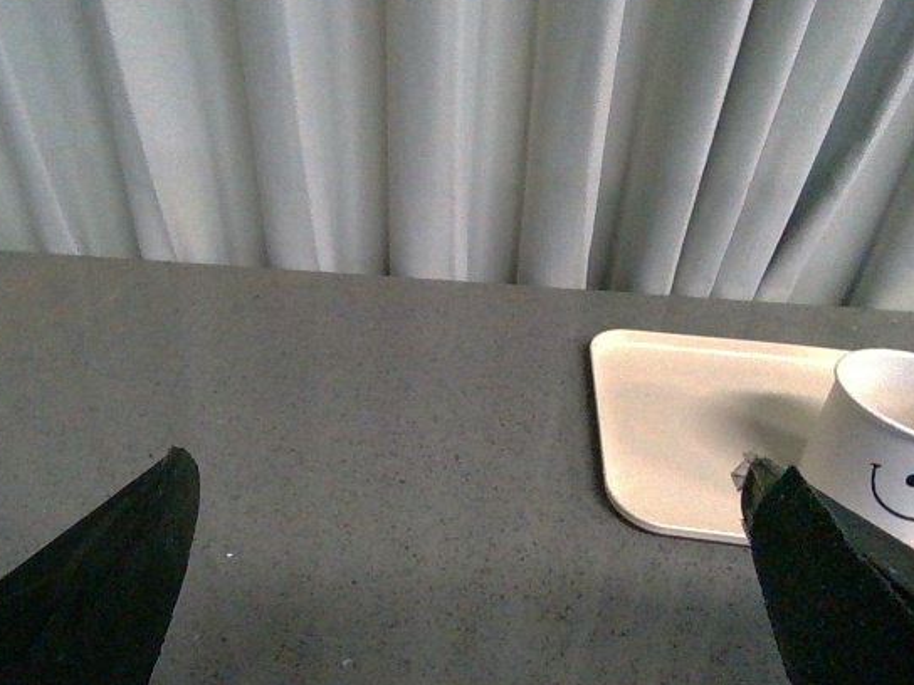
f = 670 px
1. Which side would I find the mug near column 892, row 450 on relative to my fingers, left or right?
right
2. Euclidean distance, fingertips → the plate near column 689, row 427? [inches] Just the number.
17
